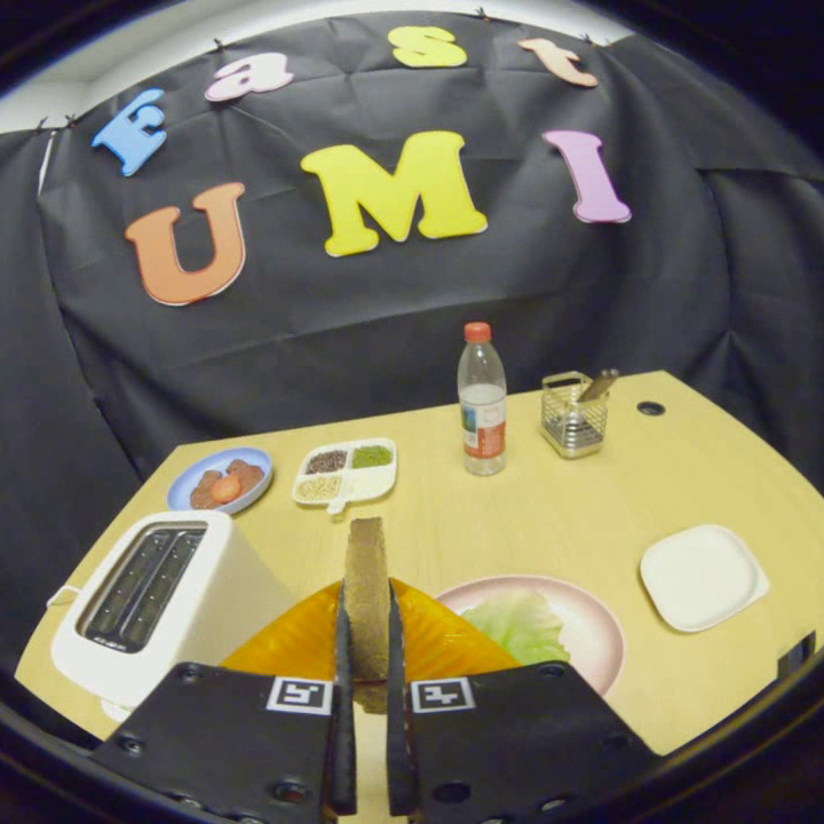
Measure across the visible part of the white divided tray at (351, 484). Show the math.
True size ≈ 16.6 cm
Edges: (293, 484), (396, 469)
Size in pixels = √((396 − 293)² + (484 − 469)²) = 104 px
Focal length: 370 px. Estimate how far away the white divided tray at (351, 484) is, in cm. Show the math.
Distance from the camera = focal length × true size / size in pixels = 370 × 16.6 / 104 = 59.1 cm
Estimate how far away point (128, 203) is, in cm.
61.4
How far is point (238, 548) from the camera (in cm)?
26.0
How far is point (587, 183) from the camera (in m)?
0.583
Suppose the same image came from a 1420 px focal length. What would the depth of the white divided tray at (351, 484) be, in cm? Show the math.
Distance from the camera = focal length × true size / size in pixels = 1420 × 16.6 / 104 = 226.7 cm
